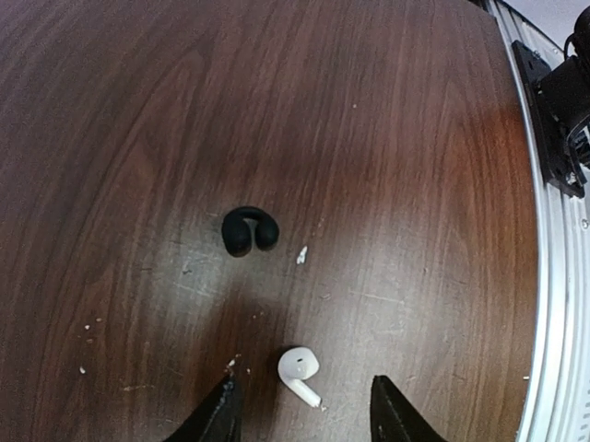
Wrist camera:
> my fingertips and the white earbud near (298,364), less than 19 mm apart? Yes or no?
no
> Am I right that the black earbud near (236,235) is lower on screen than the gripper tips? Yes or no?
no
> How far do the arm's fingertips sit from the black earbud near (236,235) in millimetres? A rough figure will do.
approx. 74 mm
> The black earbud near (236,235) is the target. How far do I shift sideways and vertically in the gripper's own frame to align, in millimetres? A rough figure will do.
left: 31 mm, up: 28 mm
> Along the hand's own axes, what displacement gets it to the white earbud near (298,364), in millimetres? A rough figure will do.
left: 3 mm, down: 21 mm, forward: 30 mm
